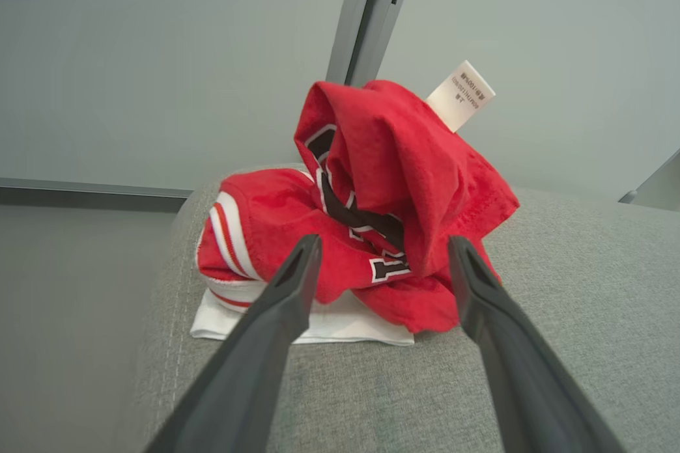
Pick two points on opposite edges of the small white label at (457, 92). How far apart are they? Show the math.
Real size ≈ 2.5 cm
Edge pixels: (445, 79), (475, 112)
Size in the image = √((475 − 445)² + (112 − 79)²) = 45 px
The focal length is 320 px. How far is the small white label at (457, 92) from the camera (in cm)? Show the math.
Distance from the camera = focal length × real size / size in the image = 320 × 2.5 / 45 = 17.8 cm
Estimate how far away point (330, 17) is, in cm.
46.2
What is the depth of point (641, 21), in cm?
58.4
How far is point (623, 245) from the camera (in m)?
0.366
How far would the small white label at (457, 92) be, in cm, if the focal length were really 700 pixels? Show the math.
Distance from the camera = focal length × real size / size in the image = 700 × 2.5 / 45 = 38.9 cm
